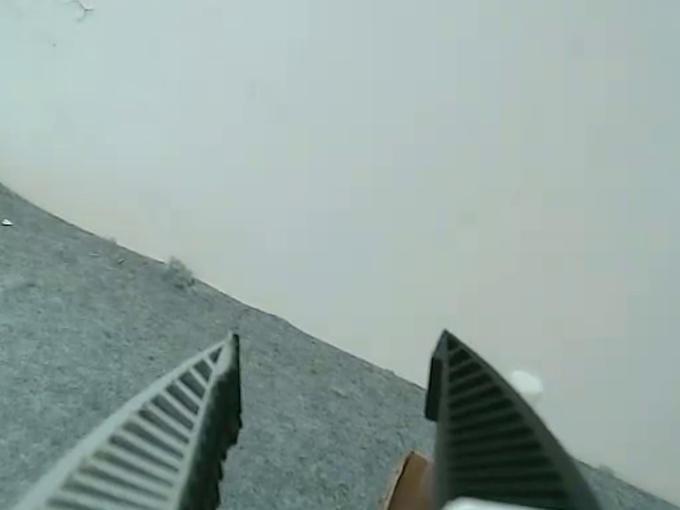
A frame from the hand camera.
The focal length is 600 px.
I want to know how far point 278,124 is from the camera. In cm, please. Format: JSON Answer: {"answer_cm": 49.8}
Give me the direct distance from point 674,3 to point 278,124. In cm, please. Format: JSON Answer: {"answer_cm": 28.9}
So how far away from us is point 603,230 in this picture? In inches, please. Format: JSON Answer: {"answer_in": 18.1}
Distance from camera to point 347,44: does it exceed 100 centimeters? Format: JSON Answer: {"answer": false}
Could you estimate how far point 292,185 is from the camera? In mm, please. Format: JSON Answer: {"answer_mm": 515}
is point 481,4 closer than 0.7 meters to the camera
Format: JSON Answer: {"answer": true}
